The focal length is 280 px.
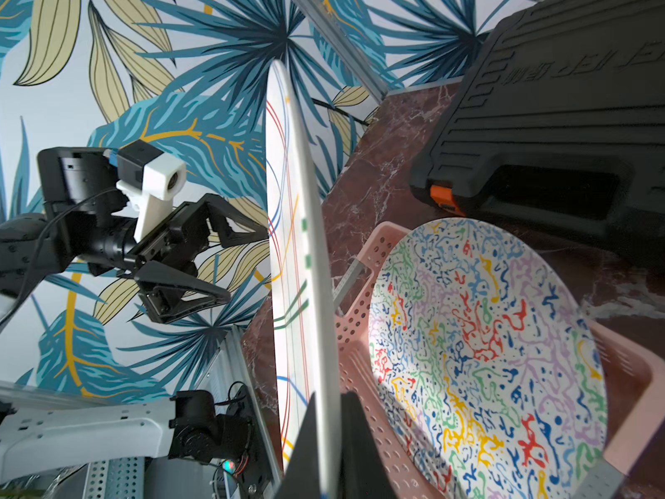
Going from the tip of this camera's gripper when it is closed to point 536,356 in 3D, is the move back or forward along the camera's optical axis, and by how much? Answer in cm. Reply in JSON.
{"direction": "forward", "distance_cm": 12.3}

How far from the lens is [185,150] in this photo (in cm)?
61.1

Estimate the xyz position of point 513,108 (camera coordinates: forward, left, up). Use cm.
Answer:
(32.1, -21.0, 15.2)

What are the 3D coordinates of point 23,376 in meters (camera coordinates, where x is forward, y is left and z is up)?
(0.602, 0.660, -0.253)

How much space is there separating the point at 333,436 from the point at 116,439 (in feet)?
1.634

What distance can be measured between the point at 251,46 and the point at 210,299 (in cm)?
57.2

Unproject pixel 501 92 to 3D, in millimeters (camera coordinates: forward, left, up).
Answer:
(345, -210, 181)

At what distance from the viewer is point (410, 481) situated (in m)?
0.289

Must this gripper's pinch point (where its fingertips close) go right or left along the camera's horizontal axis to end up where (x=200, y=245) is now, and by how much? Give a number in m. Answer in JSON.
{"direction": "left", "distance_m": 0.164}

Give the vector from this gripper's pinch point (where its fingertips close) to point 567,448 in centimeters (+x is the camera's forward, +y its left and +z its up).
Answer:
(10.1, -16.3, -8.0)

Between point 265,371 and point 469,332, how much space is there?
0.454 meters

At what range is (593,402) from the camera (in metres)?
0.183

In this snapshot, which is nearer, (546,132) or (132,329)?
(546,132)

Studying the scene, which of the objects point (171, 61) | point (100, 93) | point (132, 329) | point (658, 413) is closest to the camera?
point (658, 413)

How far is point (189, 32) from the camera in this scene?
554 millimetres

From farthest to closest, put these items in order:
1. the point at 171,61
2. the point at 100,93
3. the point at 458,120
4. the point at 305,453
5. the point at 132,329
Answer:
the point at 132,329 > the point at 171,61 > the point at 100,93 > the point at 458,120 > the point at 305,453

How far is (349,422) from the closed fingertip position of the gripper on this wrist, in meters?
0.021

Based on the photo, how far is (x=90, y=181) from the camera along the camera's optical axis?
0.288m

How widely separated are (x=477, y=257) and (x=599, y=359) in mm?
110

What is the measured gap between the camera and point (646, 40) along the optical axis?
0.819 feet

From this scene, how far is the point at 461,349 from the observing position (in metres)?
0.278

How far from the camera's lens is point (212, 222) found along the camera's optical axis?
1.167 feet

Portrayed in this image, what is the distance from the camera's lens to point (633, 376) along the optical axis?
0.583 feet

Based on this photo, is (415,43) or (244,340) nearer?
(415,43)

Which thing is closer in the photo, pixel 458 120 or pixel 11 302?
pixel 11 302

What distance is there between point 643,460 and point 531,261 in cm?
15.4

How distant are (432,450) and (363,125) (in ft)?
2.390
